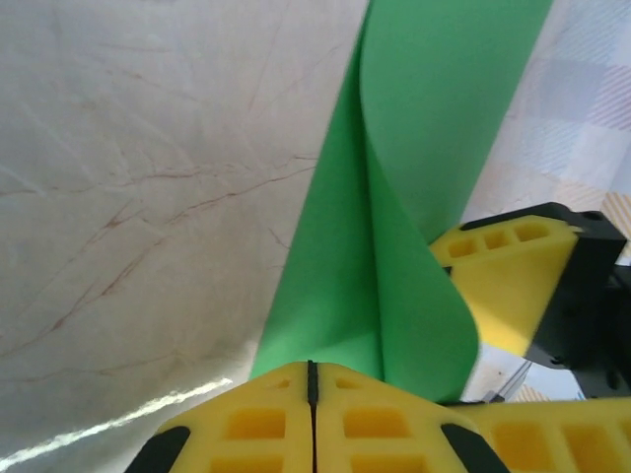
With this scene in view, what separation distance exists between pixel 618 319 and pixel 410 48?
120 mm

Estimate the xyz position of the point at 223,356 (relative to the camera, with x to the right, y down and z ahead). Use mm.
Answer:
(-21, 28, 93)

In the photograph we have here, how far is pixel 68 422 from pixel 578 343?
16.7 cm

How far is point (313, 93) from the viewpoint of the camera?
0.269 ft

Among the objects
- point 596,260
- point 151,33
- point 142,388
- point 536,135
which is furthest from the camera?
point 536,135

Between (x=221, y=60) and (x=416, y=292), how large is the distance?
79 millimetres

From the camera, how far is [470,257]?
0.135m

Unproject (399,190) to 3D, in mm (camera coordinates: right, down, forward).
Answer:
(28, -15, 123)

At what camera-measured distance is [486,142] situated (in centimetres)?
15.9

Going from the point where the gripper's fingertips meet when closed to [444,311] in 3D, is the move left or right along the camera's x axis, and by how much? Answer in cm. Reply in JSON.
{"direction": "right", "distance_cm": 3.7}

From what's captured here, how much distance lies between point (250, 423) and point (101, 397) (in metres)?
0.029

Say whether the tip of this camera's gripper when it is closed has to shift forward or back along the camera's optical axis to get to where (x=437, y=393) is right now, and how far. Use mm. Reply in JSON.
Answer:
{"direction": "forward", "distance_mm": 26}

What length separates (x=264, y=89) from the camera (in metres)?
0.073

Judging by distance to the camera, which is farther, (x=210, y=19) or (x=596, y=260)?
(x=596, y=260)

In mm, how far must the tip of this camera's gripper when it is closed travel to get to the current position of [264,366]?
18

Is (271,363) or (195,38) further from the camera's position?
(271,363)

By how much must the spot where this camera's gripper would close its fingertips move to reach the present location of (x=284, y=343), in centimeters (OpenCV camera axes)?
(-0.8, -0.6, 1.5)

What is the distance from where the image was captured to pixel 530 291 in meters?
0.137

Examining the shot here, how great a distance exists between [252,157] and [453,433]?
60 mm

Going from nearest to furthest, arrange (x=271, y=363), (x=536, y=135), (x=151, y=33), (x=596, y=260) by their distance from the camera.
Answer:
(x=151, y=33) < (x=271, y=363) < (x=596, y=260) < (x=536, y=135)

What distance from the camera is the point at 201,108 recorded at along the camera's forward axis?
0.215 feet

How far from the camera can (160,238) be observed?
69 millimetres

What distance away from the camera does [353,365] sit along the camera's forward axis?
13.6 centimetres

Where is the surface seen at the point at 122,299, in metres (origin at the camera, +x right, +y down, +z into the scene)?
(-0.033, 0.011, 0.068)

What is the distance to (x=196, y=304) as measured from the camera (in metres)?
0.081

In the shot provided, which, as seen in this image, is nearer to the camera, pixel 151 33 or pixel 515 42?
pixel 151 33

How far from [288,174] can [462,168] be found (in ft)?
0.304
